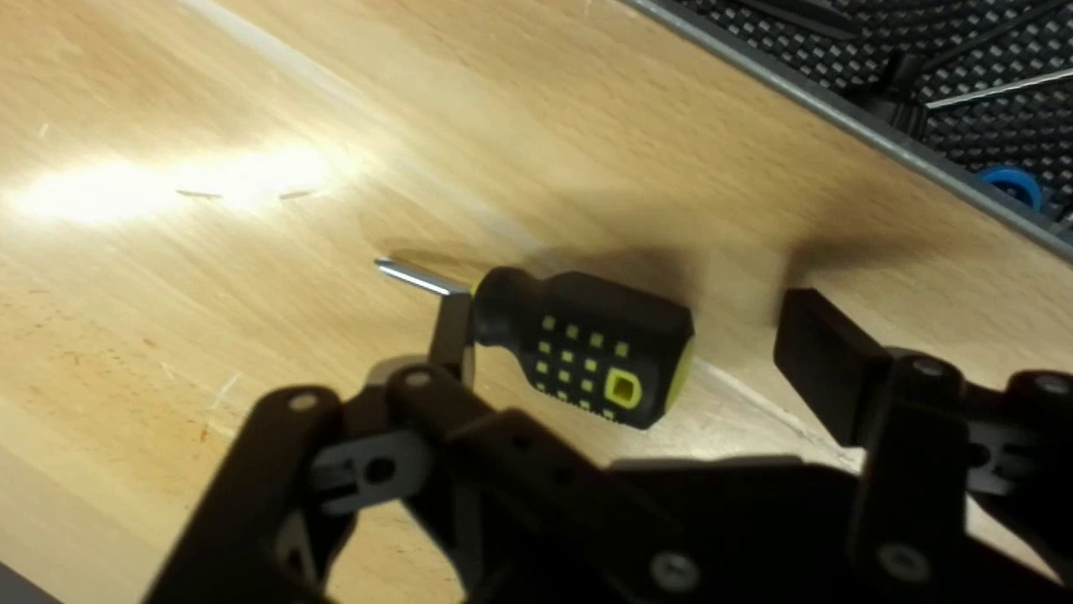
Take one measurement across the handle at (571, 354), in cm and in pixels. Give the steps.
True size ≈ 3.4 cm
Endpoints: (557, 398), (598, 277)
Size in the image = √((598 − 557)² + (398 − 277)²) = 128 px
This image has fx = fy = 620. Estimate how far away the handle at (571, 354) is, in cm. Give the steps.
Depth = focal length × true size ÷ size in the image = 620 × 3.4 ÷ 128 = 16.5 cm
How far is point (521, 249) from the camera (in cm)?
18.4
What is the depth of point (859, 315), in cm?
16.3
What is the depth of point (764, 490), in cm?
8.9
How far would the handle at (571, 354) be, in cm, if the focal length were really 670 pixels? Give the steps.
Depth = focal length × true size ÷ size in the image = 670 × 3.4 ÷ 128 = 17.8 cm
